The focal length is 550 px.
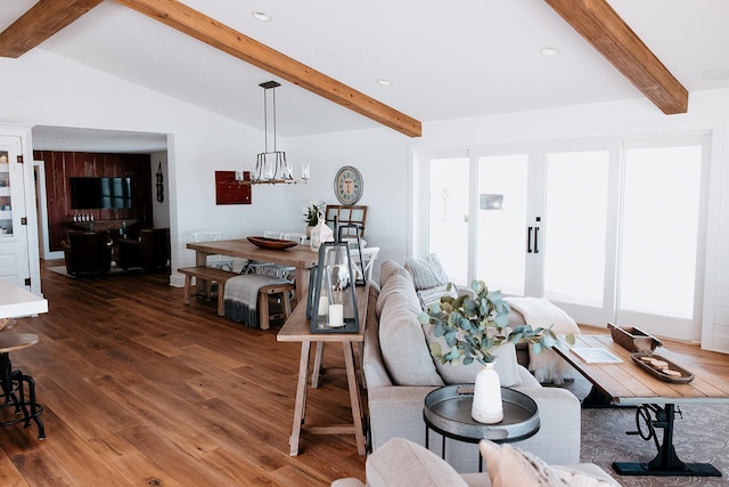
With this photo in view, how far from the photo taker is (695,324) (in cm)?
509

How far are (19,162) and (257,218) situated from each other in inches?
139

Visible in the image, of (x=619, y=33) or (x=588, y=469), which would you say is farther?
(x=619, y=33)

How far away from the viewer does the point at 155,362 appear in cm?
463

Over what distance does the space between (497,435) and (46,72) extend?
707 centimetres

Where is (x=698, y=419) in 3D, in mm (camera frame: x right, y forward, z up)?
(2137, 3516, -1121)

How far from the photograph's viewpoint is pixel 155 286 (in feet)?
26.6

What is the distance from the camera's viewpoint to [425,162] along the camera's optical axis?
7.25 meters

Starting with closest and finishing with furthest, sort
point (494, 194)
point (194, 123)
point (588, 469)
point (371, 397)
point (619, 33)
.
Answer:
1. point (588, 469)
2. point (371, 397)
3. point (619, 33)
4. point (494, 194)
5. point (194, 123)

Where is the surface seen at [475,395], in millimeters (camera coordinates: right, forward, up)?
(405, 2008, -553)

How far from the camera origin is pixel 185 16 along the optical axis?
15.7 feet

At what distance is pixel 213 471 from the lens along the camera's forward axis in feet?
9.34

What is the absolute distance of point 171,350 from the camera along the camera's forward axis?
4949 mm

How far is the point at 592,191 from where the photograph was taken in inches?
223

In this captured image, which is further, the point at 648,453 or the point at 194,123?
the point at 194,123

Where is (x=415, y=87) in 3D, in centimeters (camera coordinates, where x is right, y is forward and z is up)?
(53, 574, 163)

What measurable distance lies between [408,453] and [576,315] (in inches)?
199

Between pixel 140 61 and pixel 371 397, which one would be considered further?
pixel 140 61

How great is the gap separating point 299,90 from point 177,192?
2.57 meters

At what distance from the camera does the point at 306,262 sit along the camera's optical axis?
5.46 m

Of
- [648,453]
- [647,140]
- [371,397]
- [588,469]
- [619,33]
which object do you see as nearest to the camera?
[588,469]

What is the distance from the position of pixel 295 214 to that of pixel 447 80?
4391mm

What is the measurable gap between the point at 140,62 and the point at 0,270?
2.95 m
